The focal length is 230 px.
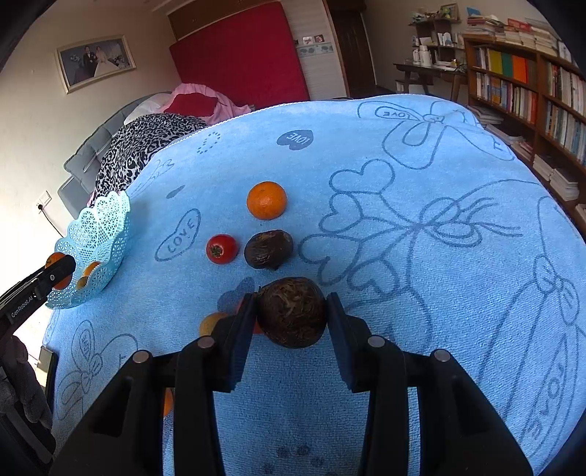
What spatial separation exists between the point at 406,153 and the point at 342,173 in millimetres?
92

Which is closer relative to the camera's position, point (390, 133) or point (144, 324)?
point (144, 324)

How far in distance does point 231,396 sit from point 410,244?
17.1 centimetres

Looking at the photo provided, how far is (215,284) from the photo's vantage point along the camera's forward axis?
18.6 cm

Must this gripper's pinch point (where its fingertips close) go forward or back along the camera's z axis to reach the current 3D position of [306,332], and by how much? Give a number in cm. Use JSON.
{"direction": "back", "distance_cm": 2.0}

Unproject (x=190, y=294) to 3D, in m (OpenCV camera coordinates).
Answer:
(-0.089, 0.048, 0.184)

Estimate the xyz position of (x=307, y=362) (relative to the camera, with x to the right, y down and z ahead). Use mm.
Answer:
(10, 75, 125)

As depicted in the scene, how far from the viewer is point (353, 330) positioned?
0.086m

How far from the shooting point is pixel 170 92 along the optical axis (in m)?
1.964

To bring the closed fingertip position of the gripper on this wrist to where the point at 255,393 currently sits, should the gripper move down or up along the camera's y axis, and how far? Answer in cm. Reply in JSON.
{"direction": "down", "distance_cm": 5.9}

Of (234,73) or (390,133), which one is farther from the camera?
(234,73)

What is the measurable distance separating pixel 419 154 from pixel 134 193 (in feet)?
1.704

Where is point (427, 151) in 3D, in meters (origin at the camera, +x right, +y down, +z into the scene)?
(0.176, -0.116, 0.236)

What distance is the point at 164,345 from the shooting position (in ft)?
0.502

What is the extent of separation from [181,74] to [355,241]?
391.6cm

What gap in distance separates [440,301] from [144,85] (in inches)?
127.49

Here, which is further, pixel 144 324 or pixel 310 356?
pixel 144 324

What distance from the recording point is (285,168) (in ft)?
0.934

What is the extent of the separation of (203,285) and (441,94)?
10.124 feet

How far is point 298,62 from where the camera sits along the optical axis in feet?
8.064

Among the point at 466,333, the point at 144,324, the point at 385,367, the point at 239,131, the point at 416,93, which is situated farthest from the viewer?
the point at 416,93

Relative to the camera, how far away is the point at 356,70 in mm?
3590

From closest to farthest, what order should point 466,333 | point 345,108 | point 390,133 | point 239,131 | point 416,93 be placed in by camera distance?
point 466,333 → point 390,133 → point 345,108 → point 239,131 → point 416,93

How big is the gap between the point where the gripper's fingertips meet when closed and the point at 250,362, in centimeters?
5.2

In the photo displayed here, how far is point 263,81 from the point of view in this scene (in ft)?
8.691

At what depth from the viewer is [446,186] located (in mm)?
194

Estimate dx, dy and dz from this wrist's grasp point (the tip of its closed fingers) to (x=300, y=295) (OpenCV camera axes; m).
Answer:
(0.004, -0.009, -0.016)
